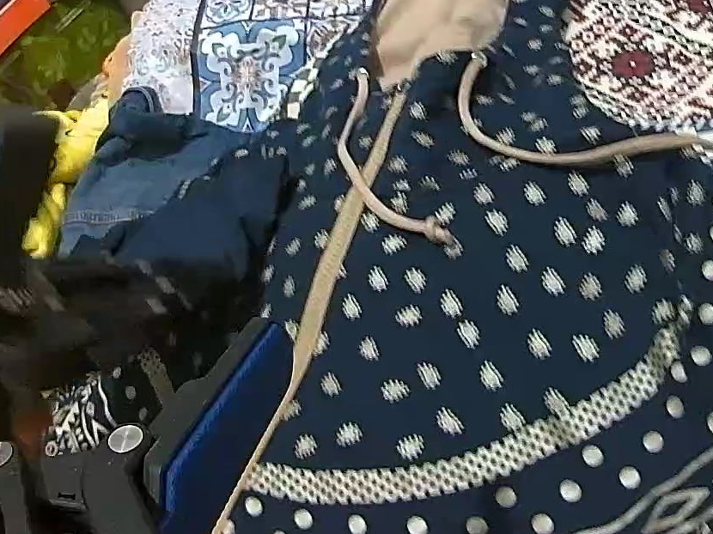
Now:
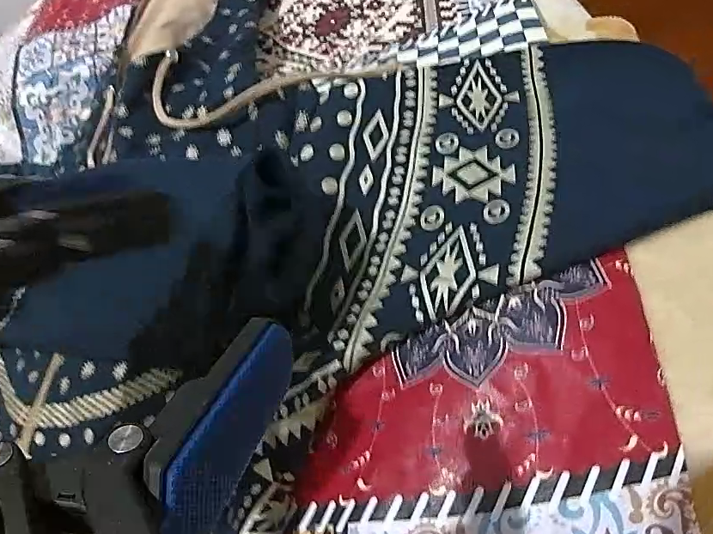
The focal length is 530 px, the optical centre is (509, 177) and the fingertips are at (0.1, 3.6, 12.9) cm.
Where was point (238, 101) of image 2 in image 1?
[612, 150]
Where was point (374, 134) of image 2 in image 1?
out of view
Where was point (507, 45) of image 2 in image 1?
out of view
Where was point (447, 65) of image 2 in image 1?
out of view
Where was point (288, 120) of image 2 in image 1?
[672, 187]
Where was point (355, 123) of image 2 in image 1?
out of view
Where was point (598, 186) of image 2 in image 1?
out of view
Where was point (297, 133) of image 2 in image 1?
[692, 207]
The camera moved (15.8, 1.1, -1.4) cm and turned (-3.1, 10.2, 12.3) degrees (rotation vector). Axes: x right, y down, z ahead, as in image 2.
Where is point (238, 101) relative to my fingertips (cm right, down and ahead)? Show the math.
Match in image 1: (612, 150)
Lens distortion: too large to triangulate
Estimated depth ≈ 27.7 cm
Right of the camera ≈ -15.7 cm
Down from the camera ≈ -4.4 cm
From the fingertips = (right, down, depth) - fingertips = (-15.7, -4.4, 27.7) - (0.1, 3.6, 12.9) = (-15.8, -8.0, 14.8) cm
Between the fingers? no
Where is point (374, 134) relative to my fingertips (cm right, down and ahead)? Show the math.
Match in image 1: out of view, so can't triangulate
Estimated depth ≈ 26.3 cm
Right of the camera = (x - centre x) * depth / focal length = (374 - 509) * 26.3 / 530 = -6.7 cm
Down from the camera = (y - centre y) * depth / focal length = (134 - 177) * 26.3 / 530 = -2.1 cm
From the fingertips = (right, down, depth) - fingertips = (-6.7, -2.1, 26.3) - (0.1, 3.6, 12.9) = (-6.8, -5.7, 13.4) cm
Between the fingers? no
